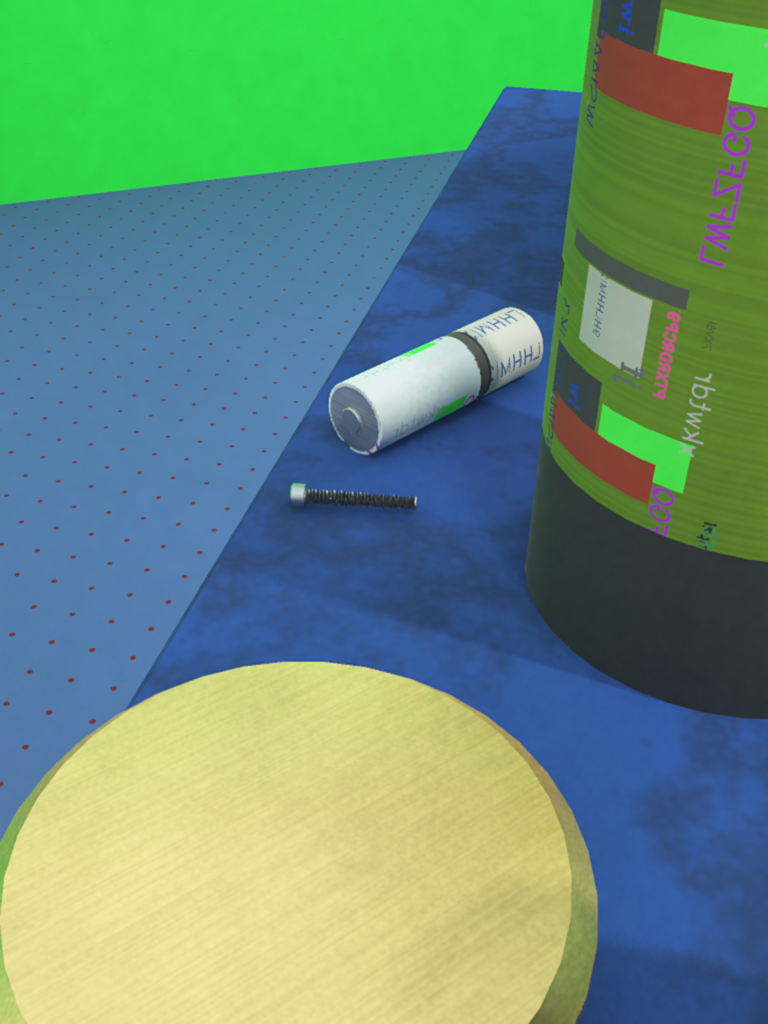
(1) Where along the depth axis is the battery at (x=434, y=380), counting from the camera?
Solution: about 29.7 centimetres
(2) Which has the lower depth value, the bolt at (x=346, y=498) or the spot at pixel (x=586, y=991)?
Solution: the spot at pixel (x=586, y=991)
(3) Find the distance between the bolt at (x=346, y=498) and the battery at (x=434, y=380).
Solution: about 4.7 centimetres
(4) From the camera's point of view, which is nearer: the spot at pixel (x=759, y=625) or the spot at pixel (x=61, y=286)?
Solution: the spot at pixel (x=759, y=625)
